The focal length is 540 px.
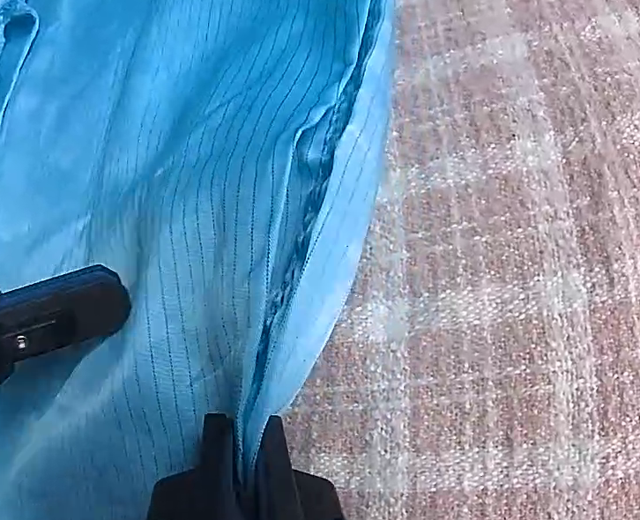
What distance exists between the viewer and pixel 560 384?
0.400 feet

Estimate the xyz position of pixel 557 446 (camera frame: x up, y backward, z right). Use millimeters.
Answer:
(-43, -117, 59)

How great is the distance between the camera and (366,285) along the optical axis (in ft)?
0.52

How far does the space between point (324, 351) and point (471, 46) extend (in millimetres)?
113

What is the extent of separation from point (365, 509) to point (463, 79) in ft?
0.44

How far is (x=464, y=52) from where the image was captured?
17.2 centimetres

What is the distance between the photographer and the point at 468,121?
0.16 metres

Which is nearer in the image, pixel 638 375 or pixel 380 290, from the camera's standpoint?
pixel 638 375

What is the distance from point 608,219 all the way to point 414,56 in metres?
0.09

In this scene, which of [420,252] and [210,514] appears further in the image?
[420,252]

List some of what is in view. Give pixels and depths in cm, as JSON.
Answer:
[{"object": "plaid blanket", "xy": [617, 202], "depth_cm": 12.9}]

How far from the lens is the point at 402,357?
0.475ft

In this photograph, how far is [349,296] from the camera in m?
0.16

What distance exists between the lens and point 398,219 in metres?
0.16

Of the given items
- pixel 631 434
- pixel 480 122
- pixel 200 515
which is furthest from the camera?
pixel 480 122

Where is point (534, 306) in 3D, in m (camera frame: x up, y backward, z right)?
(-0.011, -0.133, 0.056)

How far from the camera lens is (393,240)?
0.16m

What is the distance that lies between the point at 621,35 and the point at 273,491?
0.17 m
